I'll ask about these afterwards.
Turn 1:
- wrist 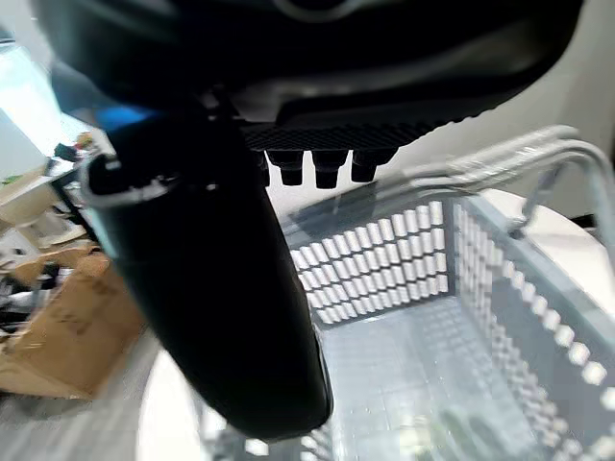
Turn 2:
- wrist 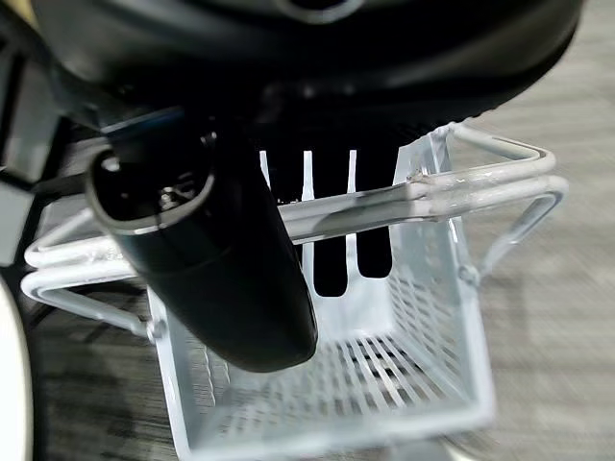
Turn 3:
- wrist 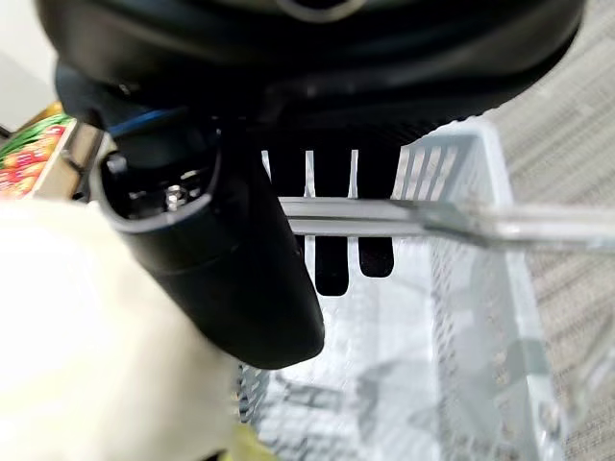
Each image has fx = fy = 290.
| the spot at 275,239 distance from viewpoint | 69 mm |
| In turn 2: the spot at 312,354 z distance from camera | 86 mm |
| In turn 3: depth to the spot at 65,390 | 75 mm |
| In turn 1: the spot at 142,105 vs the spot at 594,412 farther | the spot at 594,412 |
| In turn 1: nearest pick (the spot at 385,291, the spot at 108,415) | the spot at 385,291 |
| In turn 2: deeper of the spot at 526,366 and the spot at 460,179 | the spot at 526,366 |
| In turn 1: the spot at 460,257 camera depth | 357 mm |
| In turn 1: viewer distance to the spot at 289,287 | 60 mm |
